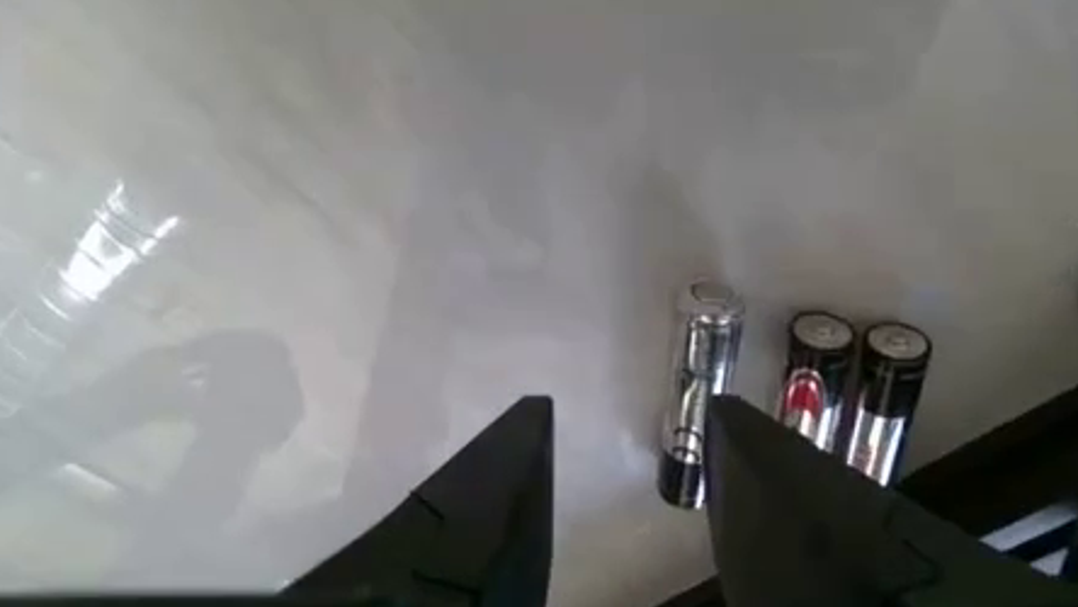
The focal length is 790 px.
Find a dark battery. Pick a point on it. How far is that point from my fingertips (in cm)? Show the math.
Where the fingertips would meet: at (639, 430), depth ≈ 10.9 cm
Dark battery: at (821, 336), depth ≈ 12.7 cm
Ahead = object depth - fingertip depth = 12.7 - 10.9 = 1.8 cm
Right of the fingertips ≈ 3.1 cm
Down from the fingertips ≈ -1.2 cm
Straight-line distance = √(ahead² + right² + down²) = √(1.8² + 3.1² + (-1.2)²) = 3.8 cm
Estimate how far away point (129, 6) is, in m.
0.100
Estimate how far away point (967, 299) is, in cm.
12.9
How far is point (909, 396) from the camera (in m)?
0.128
